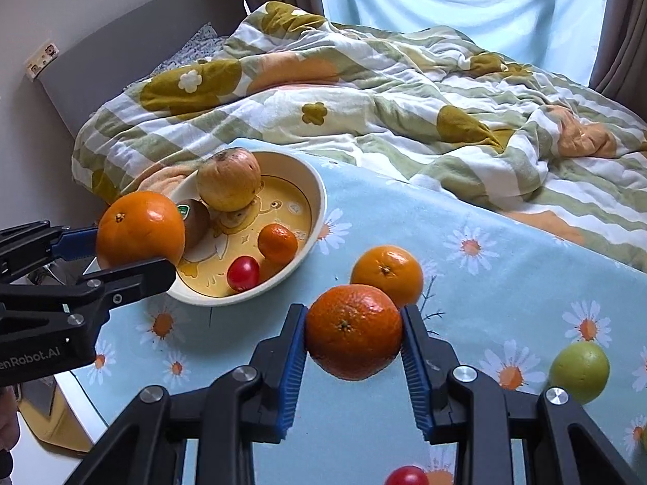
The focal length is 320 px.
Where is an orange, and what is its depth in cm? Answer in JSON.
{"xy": [388, 274], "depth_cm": 23.2}
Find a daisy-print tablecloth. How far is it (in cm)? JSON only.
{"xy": [504, 285], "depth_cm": 26.6}
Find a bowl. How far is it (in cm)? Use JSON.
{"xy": [317, 213], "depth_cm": 30.2}
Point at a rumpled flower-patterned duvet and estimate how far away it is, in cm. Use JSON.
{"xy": [402, 101], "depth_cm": 71.4}
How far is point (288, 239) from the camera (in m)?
0.274
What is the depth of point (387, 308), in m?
0.106
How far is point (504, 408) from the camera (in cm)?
6.2
